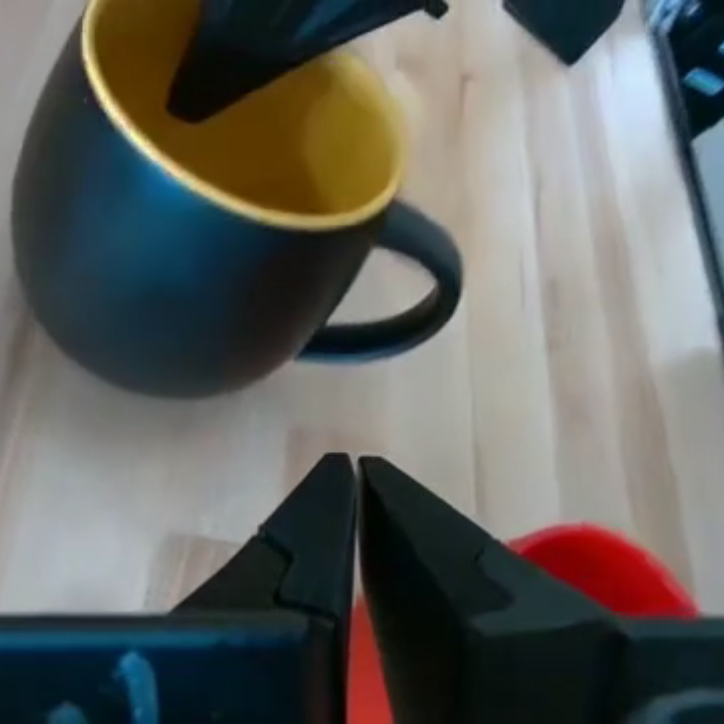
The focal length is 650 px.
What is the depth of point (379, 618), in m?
0.086
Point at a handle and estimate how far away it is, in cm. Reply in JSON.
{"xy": [415, 238], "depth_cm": 18.2}
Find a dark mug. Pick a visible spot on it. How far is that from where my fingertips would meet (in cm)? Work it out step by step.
Where the fingertips would meet: at (357, 483), depth ≈ 11.0 cm
Dark mug: at (200, 228), depth ≈ 14.1 cm
Ahead = object depth - fingertip depth = 14.1 - 11.0 = 3.1 cm
Right of the fingertips ≈ -3.1 cm
Down from the fingertips ≈ -5.0 cm
Straight-line distance = √(ahead² + right² + down²) = √(3.1² + (-3.1)² + (-5.0)²) = 6.6 cm
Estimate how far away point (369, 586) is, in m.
0.091
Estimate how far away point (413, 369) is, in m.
0.290
